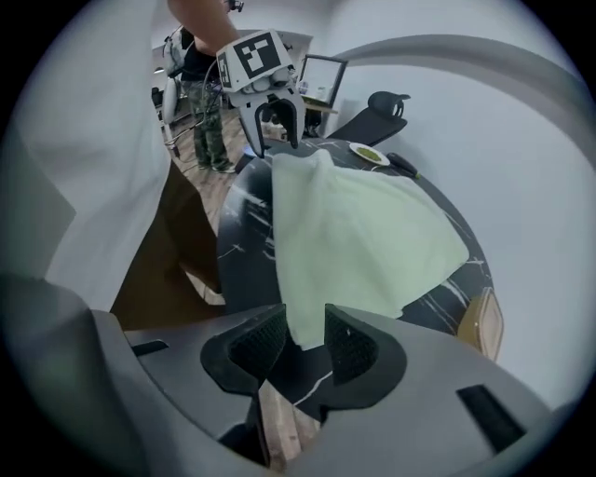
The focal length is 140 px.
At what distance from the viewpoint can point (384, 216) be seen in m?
0.237

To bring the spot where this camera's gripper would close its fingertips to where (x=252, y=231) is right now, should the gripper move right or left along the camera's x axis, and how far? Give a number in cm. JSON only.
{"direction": "left", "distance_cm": 5.7}

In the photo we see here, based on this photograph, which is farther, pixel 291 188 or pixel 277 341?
pixel 291 188

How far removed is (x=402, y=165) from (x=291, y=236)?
21.05 inches

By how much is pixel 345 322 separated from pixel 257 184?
0.769 feet

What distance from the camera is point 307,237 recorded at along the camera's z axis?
0.580 feet

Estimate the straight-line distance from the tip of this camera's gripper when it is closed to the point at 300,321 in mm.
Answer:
36

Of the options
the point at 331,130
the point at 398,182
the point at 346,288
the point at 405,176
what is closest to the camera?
the point at 346,288

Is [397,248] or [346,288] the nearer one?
[346,288]

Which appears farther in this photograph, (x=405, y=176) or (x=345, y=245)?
(x=405, y=176)

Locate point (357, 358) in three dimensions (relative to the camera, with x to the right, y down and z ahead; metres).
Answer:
(0.029, 0.065, 0.059)

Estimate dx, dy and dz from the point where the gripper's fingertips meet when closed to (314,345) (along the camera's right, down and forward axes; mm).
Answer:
(18, 51, 9)

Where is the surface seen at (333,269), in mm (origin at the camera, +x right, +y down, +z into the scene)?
(37, 38, 160)

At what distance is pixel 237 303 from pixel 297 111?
296 mm

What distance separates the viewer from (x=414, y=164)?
0.696 m

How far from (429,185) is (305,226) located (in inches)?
24.07

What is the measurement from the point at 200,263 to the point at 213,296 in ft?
1.427

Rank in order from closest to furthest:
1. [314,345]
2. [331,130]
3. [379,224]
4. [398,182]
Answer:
1. [314,345]
2. [379,224]
3. [398,182]
4. [331,130]

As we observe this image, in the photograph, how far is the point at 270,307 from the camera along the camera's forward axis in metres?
0.097

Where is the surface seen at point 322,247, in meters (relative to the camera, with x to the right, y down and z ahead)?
(0.025, 0.013, 0.173)

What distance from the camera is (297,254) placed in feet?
0.536

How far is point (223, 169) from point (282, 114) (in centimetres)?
149.6

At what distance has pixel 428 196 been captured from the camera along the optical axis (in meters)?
0.370

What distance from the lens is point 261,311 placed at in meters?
0.090

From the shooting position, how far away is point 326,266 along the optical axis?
161mm

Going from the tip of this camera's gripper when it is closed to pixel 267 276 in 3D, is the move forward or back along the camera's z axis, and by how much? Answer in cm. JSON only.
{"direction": "forward", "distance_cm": 4.0}

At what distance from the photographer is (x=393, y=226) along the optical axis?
0.227m
